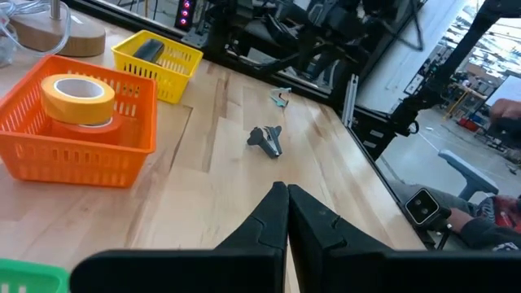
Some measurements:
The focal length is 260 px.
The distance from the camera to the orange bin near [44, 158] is 20.0cm.
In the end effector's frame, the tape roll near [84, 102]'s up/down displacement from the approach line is 1.3cm up.
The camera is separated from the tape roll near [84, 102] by 24.4cm.
